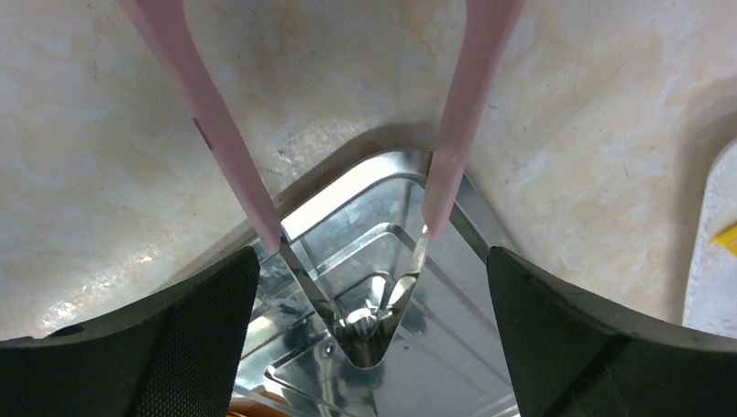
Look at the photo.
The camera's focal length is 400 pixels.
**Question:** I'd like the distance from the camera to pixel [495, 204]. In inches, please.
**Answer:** approximately 8.1 in

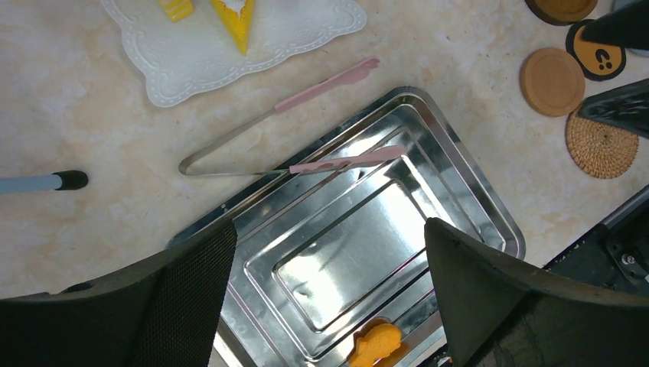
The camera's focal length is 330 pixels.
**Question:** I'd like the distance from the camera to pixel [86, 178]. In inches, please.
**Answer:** approximately 12.9 in

